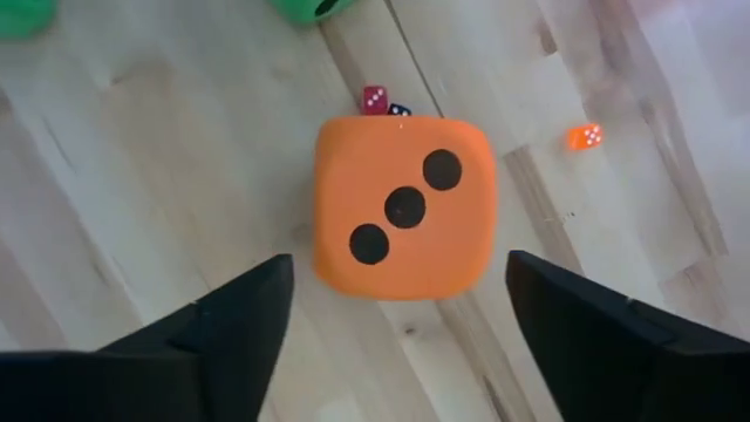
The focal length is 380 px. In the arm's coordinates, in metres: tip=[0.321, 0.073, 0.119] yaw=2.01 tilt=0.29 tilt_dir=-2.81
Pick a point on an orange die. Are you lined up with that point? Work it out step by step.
Orange die: at (404, 168)
Going straight down, the gripper lands at: (395, 244)
Error right in the picture ≈ 0.004 m
Error up in the picture ≈ 0.031 m
Picture right, in the arm's axes = (cos(yaw), sin(yaw)) = (cos(2.01), sin(2.01)) = (-0.425, 0.905)
Picture up, in the arm's axes = (-sin(yaw), cos(yaw)) = (-0.905, -0.425)
Move = error right * picture right + error up * picture up = 0.004 * (-0.425, 0.905) + 0.031 * (-0.905, -0.425) = (-0.030, -0.010) m
Goal = tip + move = (0.321, 0.073) + (-0.030, -0.010) = (0.291, 0.063) m
Distance to move = sqrt((-0.030)^2 + (-0.010)^2) = 0.032 m
Lined up (within 0.02 m)? 0.032 >= 0.02, so no
